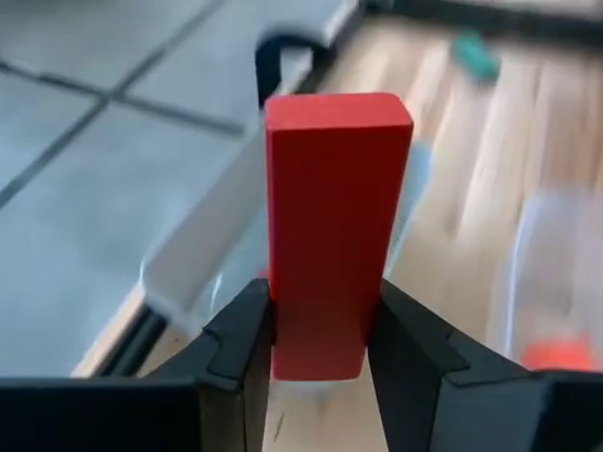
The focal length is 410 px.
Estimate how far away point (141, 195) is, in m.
1.461
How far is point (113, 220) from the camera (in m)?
1.401
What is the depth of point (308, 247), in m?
0.083
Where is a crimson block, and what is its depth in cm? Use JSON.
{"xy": [332, 226], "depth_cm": 7.9}
